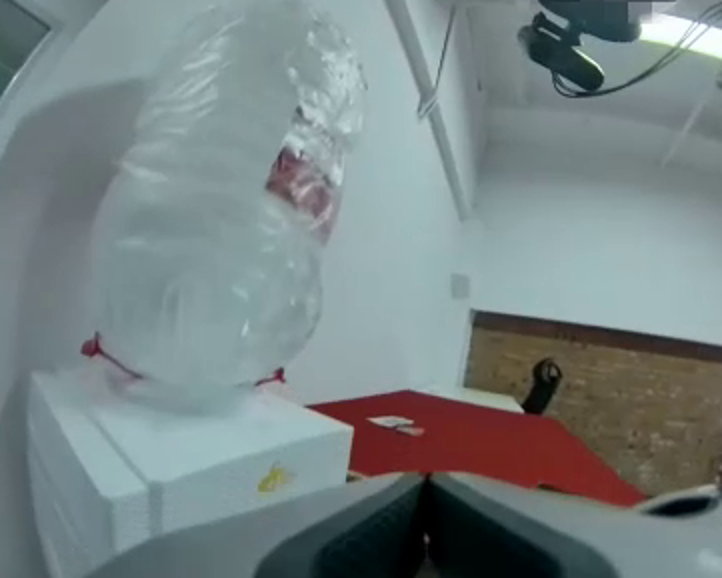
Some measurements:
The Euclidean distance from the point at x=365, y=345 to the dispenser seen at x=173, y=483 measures 0.908m.
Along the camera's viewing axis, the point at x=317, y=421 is 0.332m out.
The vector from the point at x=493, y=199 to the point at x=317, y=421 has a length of 2.363m.
